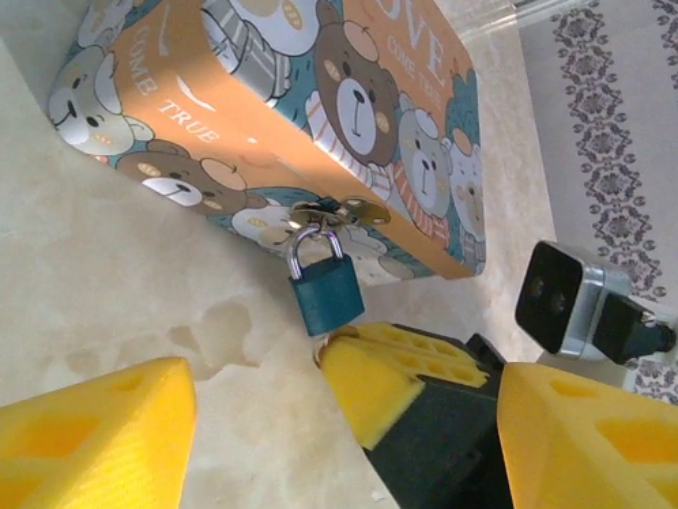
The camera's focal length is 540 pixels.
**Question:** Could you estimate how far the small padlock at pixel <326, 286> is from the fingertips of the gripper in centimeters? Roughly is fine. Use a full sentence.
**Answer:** The gap between the jaw tips and the small padlock at pixel <326, 286> is about 11 cm.

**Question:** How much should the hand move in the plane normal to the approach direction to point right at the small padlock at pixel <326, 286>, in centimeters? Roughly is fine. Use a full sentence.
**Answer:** The alignment correction needed for the small padlock at pixel <326, 286> in the gripper's own frame is 1 cm to the left and 5 cm down.

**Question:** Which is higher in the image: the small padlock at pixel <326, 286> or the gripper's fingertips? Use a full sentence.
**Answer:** The small padlock at pixel <326, 286> is higher in the image.

